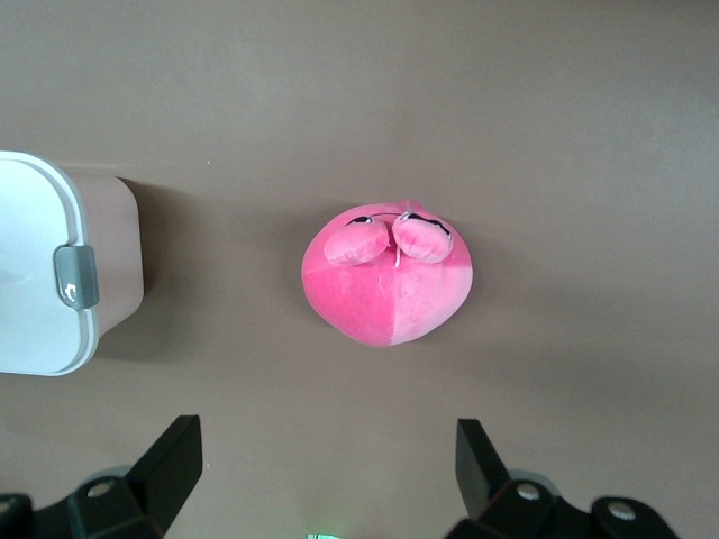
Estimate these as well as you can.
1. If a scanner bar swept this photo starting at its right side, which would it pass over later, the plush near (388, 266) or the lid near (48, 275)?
the lid
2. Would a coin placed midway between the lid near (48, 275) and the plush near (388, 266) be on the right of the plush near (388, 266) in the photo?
no
